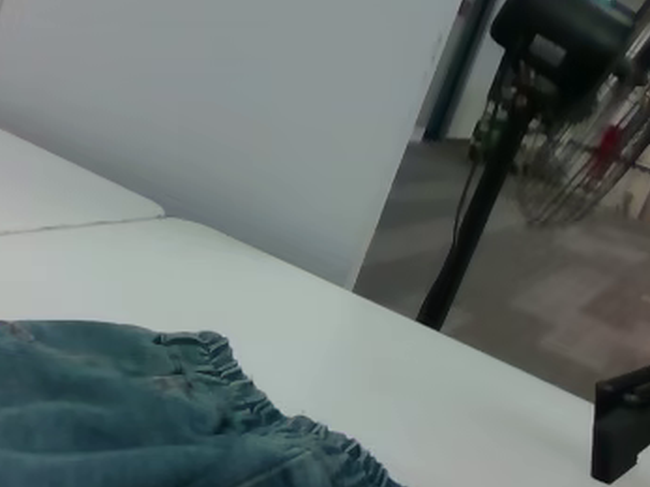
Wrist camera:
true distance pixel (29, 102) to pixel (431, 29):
36.1 centimetres
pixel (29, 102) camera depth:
98.0 centimetres
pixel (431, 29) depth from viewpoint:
85.9 centimetres
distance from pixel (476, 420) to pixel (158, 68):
44.3 centimetres
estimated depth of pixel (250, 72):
90.6 centimetres
